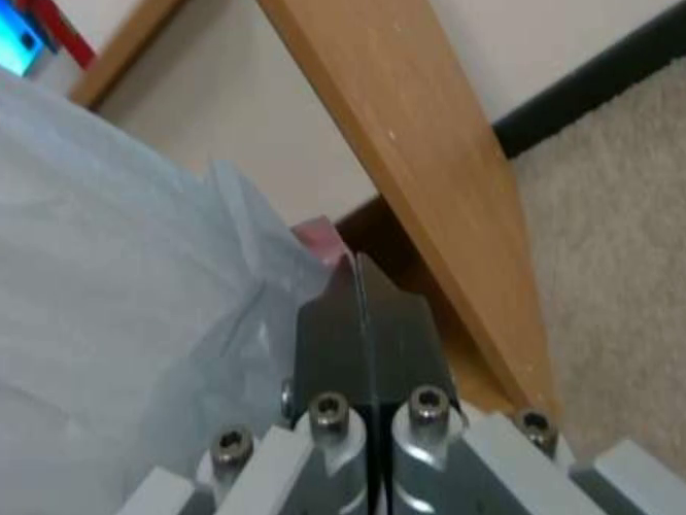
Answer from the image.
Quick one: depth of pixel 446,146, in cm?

46.6 centimeters

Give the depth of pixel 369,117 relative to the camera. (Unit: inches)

13.1 inches

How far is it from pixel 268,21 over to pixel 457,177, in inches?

9.2 inches

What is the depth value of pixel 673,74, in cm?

63.0 centimeters

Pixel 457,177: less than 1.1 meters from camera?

Yes

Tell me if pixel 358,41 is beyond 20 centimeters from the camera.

Yes

